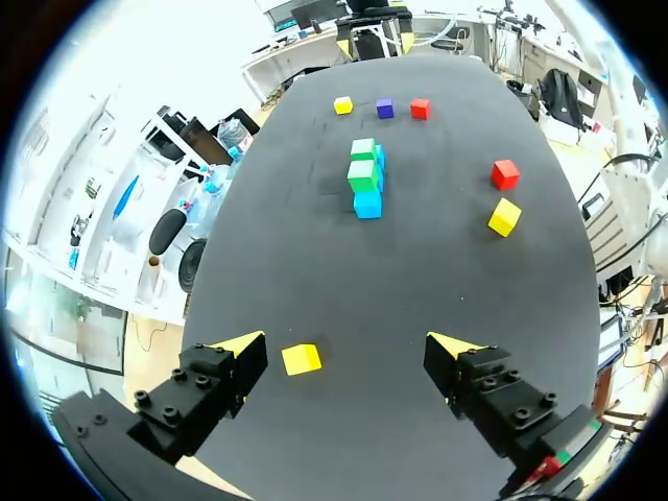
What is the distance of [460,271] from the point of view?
0.741 feet

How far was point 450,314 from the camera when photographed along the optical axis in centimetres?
21.2

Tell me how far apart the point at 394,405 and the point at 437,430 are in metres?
0.061

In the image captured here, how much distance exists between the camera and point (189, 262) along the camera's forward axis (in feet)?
3.251

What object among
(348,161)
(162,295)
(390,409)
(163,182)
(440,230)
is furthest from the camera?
(163,182)

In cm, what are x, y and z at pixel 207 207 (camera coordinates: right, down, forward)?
(-80.2, -28.2, 108.5)

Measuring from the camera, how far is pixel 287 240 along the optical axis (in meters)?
0.319

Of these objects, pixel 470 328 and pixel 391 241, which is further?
pixel 391 241

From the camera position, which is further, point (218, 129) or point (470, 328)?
point (218, 129)

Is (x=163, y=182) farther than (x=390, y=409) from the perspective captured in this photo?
Yes

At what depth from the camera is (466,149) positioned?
28.7 cm

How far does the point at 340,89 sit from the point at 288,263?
0.505m

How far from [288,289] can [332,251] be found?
0.258 feet

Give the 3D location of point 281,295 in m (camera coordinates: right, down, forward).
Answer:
(-0.085, 0.055, 0.286)

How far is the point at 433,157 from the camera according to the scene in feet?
0.981

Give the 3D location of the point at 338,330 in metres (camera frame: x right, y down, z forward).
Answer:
(-0.007, 0.087, 0.245)

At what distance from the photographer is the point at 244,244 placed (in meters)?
0.346

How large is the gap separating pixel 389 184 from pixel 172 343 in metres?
2.054

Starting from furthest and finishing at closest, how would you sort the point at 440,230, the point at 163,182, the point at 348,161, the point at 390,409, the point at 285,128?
the point at 163,182 → the point at 285,128 → the point at 348,161 → the point at 440,230 → the point at 390,409

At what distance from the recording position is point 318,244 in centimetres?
29.9

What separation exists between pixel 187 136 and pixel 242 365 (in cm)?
194.3

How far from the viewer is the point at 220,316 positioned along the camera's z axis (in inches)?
12.01

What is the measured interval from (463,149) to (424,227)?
16.7 centimetres
